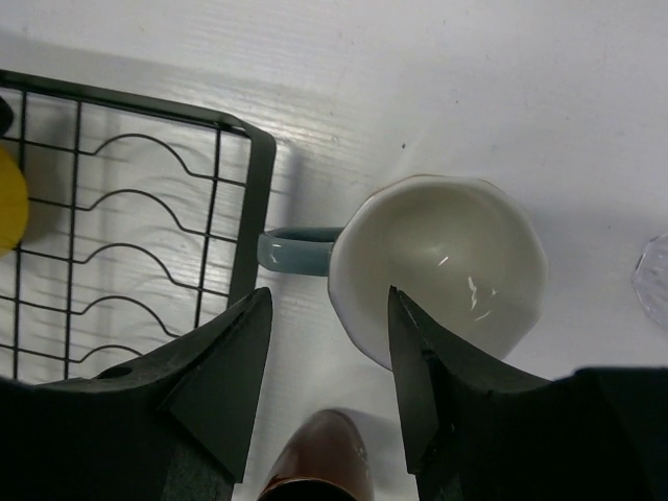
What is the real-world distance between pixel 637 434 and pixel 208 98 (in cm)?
28.2

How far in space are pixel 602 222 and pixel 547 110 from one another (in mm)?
79

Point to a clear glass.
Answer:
(652, 277)

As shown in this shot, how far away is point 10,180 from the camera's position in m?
0.249

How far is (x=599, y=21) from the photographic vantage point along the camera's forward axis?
23.8 cm

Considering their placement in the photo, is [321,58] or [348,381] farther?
[348,381]

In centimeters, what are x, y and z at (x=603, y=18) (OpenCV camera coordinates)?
(15.4, -13.5, 23.7)

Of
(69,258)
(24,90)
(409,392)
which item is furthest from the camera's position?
(69,258)

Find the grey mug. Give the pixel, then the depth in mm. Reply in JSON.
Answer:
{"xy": [439, 266], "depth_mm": 188}

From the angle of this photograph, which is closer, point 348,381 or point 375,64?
point 375,64

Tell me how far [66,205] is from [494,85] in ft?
0.976

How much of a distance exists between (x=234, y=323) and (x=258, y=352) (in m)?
0.025

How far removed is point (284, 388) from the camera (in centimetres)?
29.5

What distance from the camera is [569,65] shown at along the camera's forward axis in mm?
243

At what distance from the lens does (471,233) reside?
0.583 ft

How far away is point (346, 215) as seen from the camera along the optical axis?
0.270 m

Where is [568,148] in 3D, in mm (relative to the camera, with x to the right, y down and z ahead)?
(140, -61, 251)

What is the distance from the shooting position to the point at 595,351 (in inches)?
10.66

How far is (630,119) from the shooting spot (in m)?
0.245
